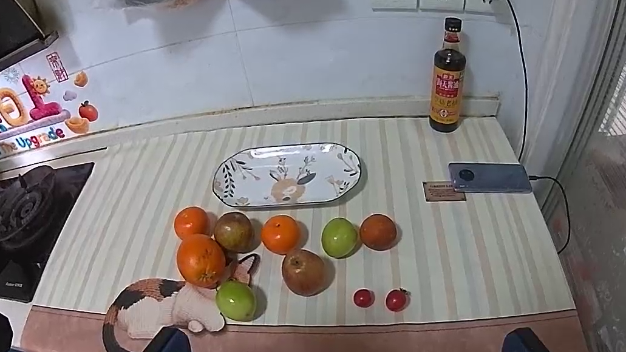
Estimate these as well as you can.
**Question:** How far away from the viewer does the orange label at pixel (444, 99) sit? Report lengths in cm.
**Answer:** ~70cm

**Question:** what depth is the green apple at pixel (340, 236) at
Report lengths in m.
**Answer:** ~0.55m

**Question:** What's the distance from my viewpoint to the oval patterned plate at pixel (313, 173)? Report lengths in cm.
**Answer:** ~69cm

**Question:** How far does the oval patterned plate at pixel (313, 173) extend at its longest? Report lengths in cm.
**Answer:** ~28cm

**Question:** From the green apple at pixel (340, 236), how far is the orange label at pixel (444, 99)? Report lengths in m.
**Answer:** ~0.37m

